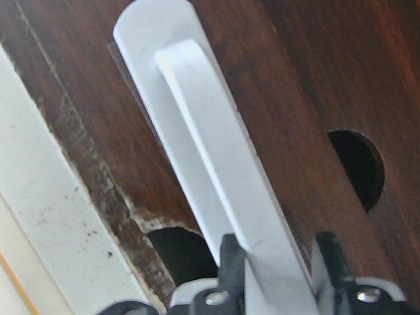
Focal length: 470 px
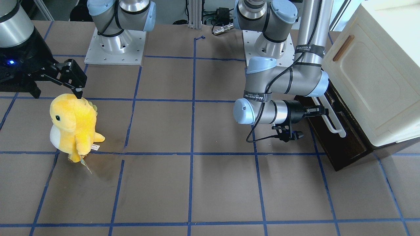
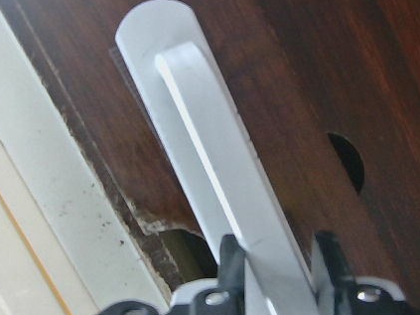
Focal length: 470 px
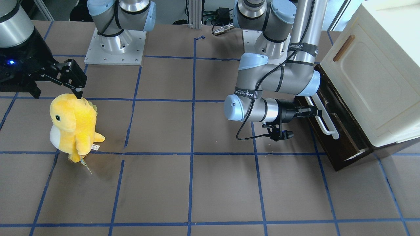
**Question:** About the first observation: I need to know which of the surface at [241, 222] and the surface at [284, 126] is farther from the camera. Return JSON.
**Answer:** {"result": "surface at [284, 126]"}

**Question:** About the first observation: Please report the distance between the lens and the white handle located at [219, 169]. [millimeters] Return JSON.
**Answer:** {"result_mm": 149}

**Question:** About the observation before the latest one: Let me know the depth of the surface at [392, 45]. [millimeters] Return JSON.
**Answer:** {"result_mm": 223}

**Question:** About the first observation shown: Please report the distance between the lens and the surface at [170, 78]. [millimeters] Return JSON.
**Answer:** {"result_mm": 152}

